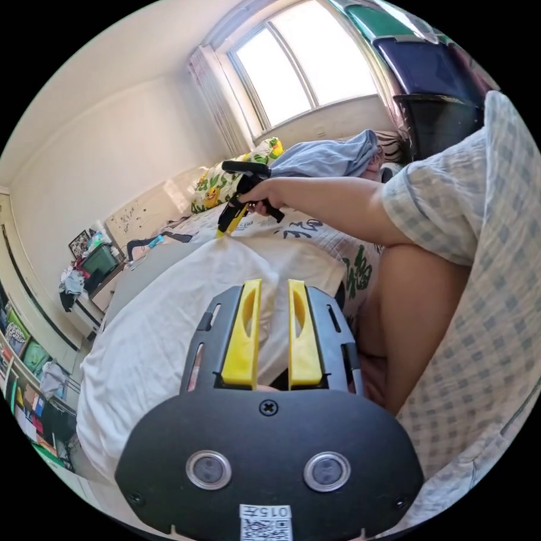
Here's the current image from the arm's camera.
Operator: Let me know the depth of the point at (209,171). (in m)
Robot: 1.976 m.
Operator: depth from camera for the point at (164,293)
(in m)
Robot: 0.354 m.
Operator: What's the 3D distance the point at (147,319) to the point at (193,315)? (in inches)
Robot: 5.5 in.
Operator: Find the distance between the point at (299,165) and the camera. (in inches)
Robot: 22.0 in.
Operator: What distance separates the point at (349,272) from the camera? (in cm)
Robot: 41.8 cm.
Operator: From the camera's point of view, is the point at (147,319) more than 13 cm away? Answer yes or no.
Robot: Yes.
